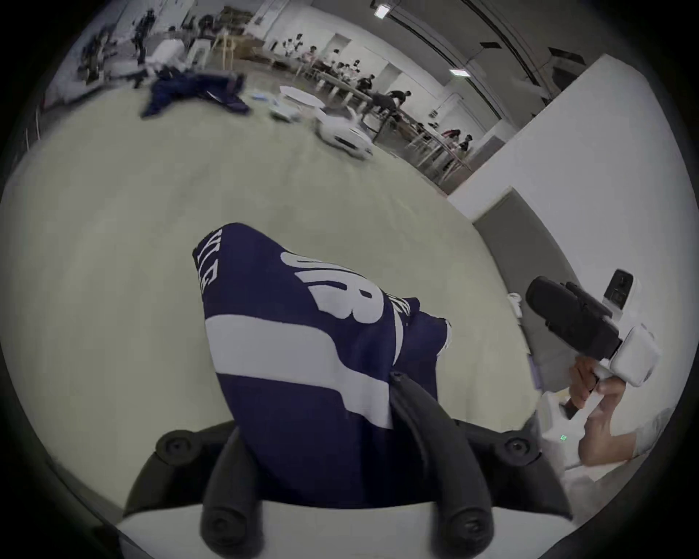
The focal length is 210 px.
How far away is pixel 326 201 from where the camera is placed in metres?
0.364

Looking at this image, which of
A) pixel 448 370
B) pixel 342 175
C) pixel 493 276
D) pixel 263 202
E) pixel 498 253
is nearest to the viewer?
pixel 263 202

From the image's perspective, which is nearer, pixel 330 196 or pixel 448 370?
pixel 448 370

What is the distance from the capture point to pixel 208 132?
281mm

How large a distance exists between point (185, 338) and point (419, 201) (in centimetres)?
76.3

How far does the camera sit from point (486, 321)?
0.531 m

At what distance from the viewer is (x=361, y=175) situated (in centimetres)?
52.3

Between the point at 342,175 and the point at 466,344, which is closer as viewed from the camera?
the point at 466,344

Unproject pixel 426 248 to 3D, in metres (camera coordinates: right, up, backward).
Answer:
(0.197, 0.083, -0.509)

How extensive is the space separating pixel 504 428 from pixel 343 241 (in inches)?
23.53

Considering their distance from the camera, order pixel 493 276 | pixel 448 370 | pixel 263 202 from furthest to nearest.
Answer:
pixel 493 276
pixel 448 370
pixel 263 202

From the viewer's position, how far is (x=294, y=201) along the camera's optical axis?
0.317 meters

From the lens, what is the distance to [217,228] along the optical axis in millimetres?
217

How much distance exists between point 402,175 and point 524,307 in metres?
0.869

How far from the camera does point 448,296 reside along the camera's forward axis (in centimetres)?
45.3

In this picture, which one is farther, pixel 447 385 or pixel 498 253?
pixel 498 253

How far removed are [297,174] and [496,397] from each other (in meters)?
0.680

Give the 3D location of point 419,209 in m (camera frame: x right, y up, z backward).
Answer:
(0.232, 0.238, -0.645)

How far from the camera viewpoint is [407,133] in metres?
5.139

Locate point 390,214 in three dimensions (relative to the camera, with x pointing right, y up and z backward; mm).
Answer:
(101, 164, -491)

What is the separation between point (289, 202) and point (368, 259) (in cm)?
16.2

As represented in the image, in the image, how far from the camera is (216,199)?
0.765 ft

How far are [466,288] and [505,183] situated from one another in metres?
1.176
